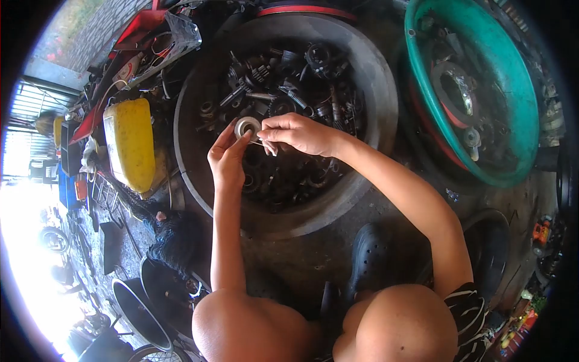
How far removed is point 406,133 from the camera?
35.4 cm

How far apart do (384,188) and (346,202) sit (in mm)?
67

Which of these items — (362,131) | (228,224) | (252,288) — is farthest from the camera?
(252,288)

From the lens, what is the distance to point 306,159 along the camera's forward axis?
38.8cm

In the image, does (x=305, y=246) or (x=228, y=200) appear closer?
(x=228, y=200)

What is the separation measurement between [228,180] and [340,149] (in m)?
0.172

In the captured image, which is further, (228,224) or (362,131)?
(362,131)

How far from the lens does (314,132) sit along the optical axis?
0.753ft

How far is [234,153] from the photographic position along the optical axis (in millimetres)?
288

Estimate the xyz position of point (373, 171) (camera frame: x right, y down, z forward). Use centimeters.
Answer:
(11.5, -1.2, 22.9)

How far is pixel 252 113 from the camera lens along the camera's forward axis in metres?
0.385

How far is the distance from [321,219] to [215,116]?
317 mm

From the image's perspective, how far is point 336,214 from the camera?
28.1 centimetres

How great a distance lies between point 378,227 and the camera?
15.70 inches

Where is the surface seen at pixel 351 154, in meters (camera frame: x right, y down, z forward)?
(0.083, -0.033, 0.234)

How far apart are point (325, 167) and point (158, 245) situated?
0.494 meters

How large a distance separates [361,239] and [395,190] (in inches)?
9.14

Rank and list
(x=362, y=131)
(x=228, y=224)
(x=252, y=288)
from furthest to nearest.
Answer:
(x=252, y=288) > (x=362, y=131) > (x=228, y=224)

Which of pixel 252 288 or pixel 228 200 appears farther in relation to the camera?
pixel 252 288

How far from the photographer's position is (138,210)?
1.580 ft

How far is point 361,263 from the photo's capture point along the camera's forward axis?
385mm

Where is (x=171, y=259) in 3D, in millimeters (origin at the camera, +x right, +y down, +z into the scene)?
(-303, 207, 382)

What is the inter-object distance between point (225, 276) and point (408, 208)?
303 mm
